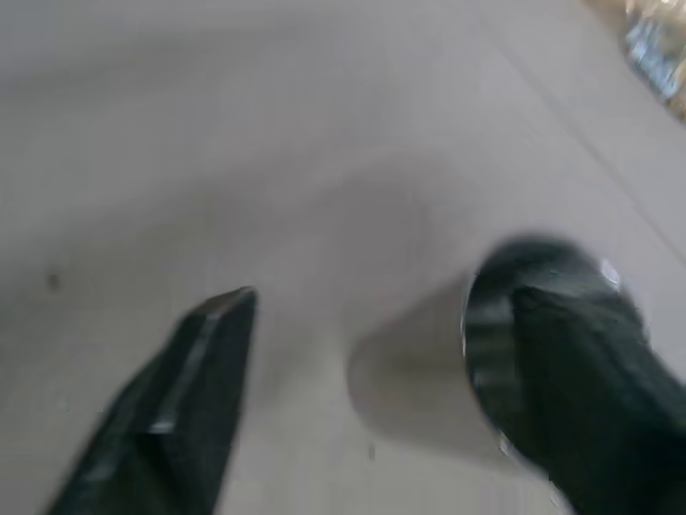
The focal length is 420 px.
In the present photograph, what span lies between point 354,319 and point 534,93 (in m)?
0.21

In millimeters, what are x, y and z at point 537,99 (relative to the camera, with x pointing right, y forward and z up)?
(131, 275, 104)

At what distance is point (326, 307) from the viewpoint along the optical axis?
164mm

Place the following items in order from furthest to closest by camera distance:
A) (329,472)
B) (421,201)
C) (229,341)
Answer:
1. (421,201)
2. (329,472)
3. (229,341)

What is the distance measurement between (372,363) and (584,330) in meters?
0.10

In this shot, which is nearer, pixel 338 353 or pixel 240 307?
pixel 240 307

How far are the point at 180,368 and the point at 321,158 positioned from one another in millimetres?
142

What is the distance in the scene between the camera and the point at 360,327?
0.17m

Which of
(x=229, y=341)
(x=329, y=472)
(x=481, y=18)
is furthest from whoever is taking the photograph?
(x=481, y=18)

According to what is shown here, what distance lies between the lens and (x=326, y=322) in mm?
161

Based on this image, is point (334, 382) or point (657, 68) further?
point (657, 68)

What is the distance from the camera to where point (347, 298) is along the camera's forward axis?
0.553ft

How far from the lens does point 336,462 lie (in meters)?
0.14

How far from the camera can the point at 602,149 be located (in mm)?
284

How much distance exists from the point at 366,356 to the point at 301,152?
3.68 inches

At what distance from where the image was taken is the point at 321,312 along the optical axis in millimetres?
162

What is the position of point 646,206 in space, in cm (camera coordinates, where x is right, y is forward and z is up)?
(20.6, 27.8, 3.4)

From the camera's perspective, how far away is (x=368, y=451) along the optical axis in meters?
0.15

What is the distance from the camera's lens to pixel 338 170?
193 millimetres

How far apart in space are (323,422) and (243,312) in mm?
71

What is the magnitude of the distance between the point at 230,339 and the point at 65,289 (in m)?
0.08

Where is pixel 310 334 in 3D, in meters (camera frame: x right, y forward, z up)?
(-0.011, 0.157, -0.029)
